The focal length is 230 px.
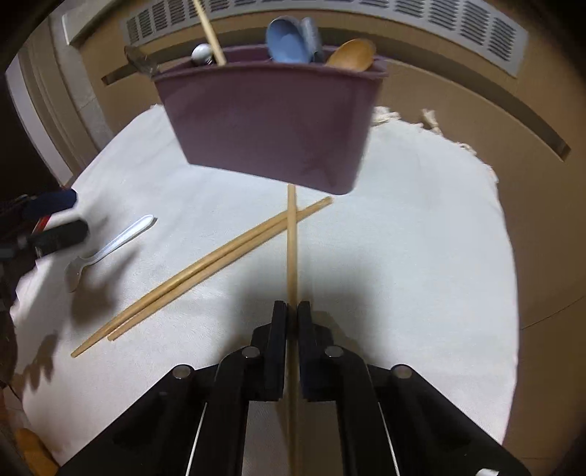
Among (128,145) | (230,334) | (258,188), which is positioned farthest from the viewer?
(128,145)

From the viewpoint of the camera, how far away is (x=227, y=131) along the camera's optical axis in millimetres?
160

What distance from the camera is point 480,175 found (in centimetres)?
19.6

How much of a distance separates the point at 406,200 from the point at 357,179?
0.05 m

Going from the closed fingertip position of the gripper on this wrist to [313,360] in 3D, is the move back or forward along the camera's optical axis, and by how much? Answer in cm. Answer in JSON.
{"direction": "back", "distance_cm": 5.3}

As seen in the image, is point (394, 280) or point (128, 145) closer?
point (394, 280)

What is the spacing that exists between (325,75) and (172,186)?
0.559 ft

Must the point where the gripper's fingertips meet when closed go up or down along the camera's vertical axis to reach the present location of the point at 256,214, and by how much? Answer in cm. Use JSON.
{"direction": "up", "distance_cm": 6.3}

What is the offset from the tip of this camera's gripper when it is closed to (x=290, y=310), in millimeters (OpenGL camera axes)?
(-2, -1, -3)

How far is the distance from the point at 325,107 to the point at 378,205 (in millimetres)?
92

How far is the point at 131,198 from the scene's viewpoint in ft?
0.63

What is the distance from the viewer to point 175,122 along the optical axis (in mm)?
164

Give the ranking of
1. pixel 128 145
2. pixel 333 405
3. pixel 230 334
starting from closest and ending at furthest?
pixel 333 405, pixel 230 334, pixel 128 145

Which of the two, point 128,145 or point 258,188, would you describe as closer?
point 258,188

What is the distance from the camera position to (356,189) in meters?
0.18

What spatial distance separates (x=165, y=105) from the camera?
0.15m

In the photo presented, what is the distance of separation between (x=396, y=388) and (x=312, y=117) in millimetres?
150

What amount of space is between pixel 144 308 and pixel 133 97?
0.46 metres

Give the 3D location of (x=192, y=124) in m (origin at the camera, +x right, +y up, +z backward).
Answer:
(-0.087, 0.109, -0.162)

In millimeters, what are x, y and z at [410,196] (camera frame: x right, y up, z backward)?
(106, 46, -180)

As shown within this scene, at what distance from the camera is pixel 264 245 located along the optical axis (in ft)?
0.52

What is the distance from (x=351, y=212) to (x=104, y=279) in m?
0.22

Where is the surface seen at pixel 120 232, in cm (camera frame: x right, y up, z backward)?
(-16.4, 1.6, -17.0)

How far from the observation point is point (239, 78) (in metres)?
0.12

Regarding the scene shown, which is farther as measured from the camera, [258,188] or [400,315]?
[258,188]

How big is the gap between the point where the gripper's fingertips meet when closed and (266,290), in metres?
0.02

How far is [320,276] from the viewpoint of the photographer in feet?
0.48
